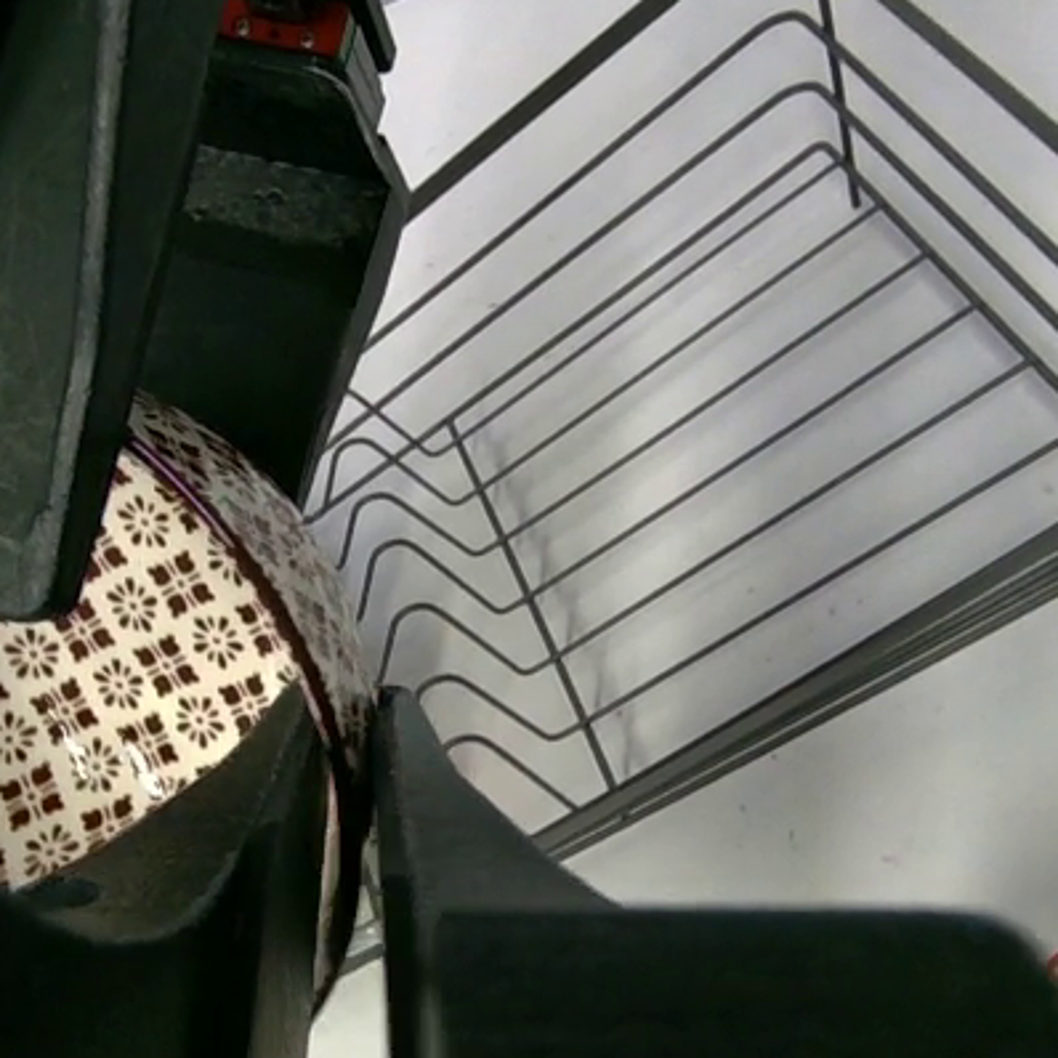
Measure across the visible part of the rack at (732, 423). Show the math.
Actual span: about 26.2 cm
Opposite edges: (508, 115), (952, 651)
Apparent span = sqrt((952 - 508)^2 + (651 - 115)^2) = 696 px
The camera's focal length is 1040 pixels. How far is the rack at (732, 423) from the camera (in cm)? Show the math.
Depth = focal length * actual span / apparent span = 1040 * 26.2 / 696 = 39.1 cm
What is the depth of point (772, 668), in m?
0.372
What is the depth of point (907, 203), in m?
0.405
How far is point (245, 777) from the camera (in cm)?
11.1
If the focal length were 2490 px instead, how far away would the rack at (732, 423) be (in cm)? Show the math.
Depth = focal length * actual span / apparent span = 2490 * 26.2 / 696 = 93.7 cm
